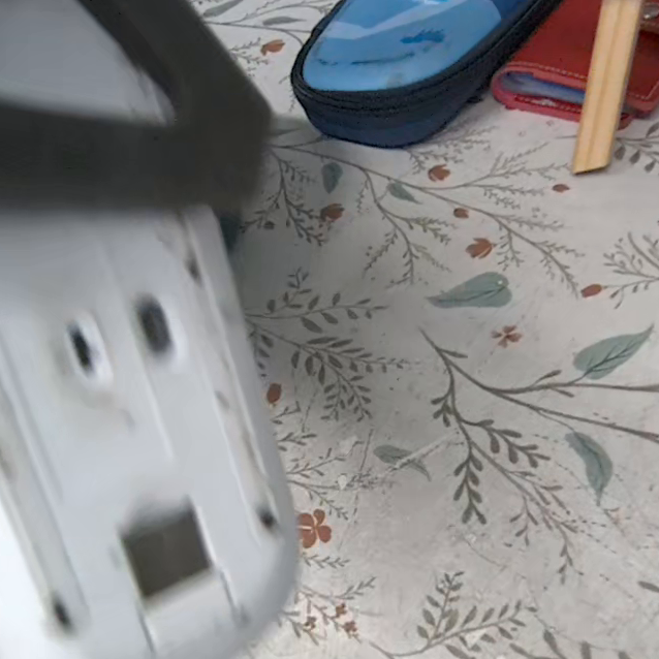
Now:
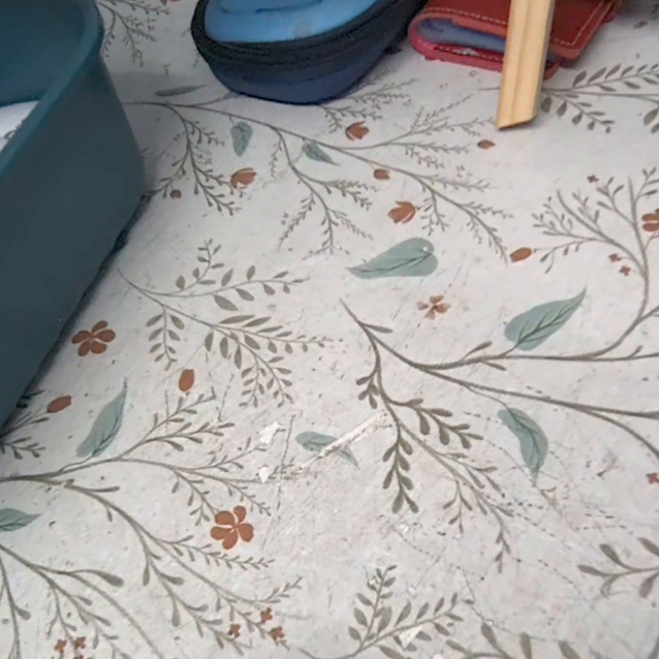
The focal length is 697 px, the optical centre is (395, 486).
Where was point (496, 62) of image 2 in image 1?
[573, 113]
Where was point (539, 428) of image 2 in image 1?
[604, 452]
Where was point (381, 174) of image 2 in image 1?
[461, 212]
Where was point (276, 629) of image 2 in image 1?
[349, 623]
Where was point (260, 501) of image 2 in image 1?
[338, 506]
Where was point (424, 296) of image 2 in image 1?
[497, 326]
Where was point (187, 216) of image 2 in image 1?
[279, 245]
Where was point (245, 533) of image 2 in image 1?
[323, 534]
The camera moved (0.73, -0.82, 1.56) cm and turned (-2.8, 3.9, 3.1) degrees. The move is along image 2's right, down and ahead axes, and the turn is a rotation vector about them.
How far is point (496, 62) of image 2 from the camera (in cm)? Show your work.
In image 1: (573, 113)
Lens distortion: small, but non-square pixels can throw off triangulation
Depth: about 30.8 cm
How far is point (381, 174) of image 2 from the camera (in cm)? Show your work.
In image 1: (461, 212)
Lens distortion: small, but non-square pixels can throw off triangulation
Depth: about 29.1 cm
